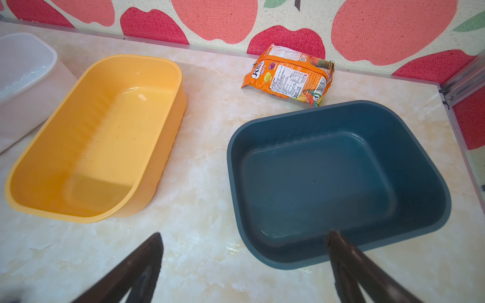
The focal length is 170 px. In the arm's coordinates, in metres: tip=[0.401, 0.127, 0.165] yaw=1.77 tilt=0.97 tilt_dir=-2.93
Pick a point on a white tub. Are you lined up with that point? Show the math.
White tub: at (49, 83)
Where the gripper would land if lowered straight down: (244, 243)
Gap right in the picture ≈ -0.331 m
Gap up in the picture ≈ 0.224 m
Picture right, in the arm's axes = (cos(yaw), sin(yaw)) = (cos(1.77), sin(1.77)) = (-0.198, 0.980)
Picture up, in the arm's axes = (-sin(yaw), cos(yaw)) = (-0.980, -0.198)
Move = gap right · picture right + gap up · picture up = -0.331 · (-0.198, 0.980) + 0.224 · (-0.980, -0.198) = (-0.154, -0.369) m
Target = tip + move = (0.401, 0.127) + (-0.154, -0.369) = (0.247, -0.242) m
Length of the move = √((-0.154)² + (-0.369)²) = 0.400 m
Lined up (within 0.02 m)? 0.400 ≥ 0.02, so no
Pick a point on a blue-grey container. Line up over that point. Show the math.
Blue-grey container: at (329, 167)
Where the gripper would land if lowered straight down: (244, 243)
Gap right in the picture ≈ 0.134 m
Gap up in the picture ≈ 0.097 m
Picture right, in the arm's axes = (cos(yaw), sin(yaw)) = (cos(1.77), sin(1.77)) = (-0.198, 0.980)
Picture up, in the arm's axes = (-sin(yaw), cos(yaw)) = (-0.980, -0.198)
Move = gap right · picture right + gap up · picture up = 0.134 · (-0.198, 0.980) + 0.097 · (-0.980, -0.198) = (-0.122, 0.112) m
Target = tip + move = (0.401, 0.127) + (-0.122, 0.112) = (0.279, 0.239) m
Length of the move = √((-0.122)² + 0.112²) = 0.166 m
Lined up before moving (within 0.02 m)? 0.166 ≥ 0.02, so no
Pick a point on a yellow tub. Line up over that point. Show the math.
Yellow tub: at (85, 175)
Where the gripper would land if lowered straight down: (244, 243)
Gap right in the picture ≈ -0.252 m
Gap up in the picture ≈ 0.089 m
Picture right, in the arm's axes = (cos(yaw), sin(yaw)) = (cos(1.77), sin(1.77)) = (-0.198, 0.980)
Picture up, in the arm's axes = (-sin(yaw), cos(yaw)) = (-0.980, -0.198)
Move = gap right · picture right + gap up · picture up = -0.252 · (-0.198, 0.980) + 0.089 · (-0.980, -0.198) = (-0.037, -0.265) m
Target = tip + move = (0.401, 0.127) + (-0.037, -0.265) = (0.364, -0.138) m
Length of the move = √((-0.037)² + (-0.265)²) = 0.268 m
Lined up before moving (within 0.02 m)? 0.268 ≥ 0.02, so no
